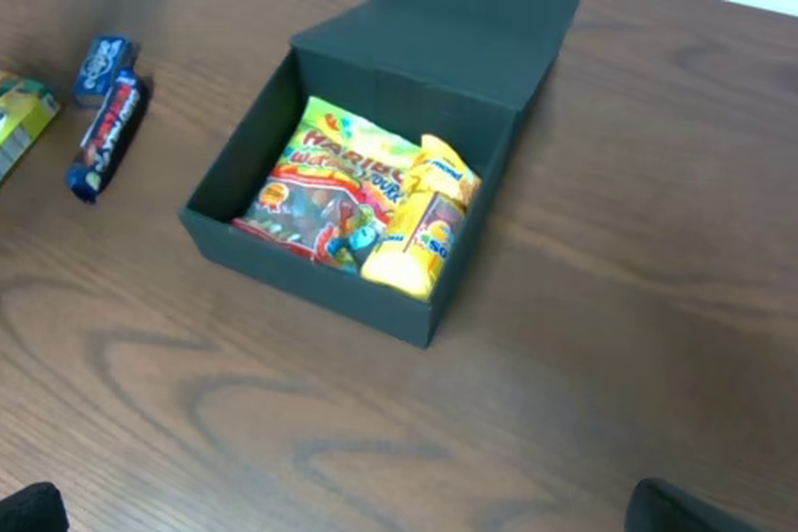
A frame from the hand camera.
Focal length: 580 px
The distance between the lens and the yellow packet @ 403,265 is 409 mm.
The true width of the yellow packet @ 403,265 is 46 mm.
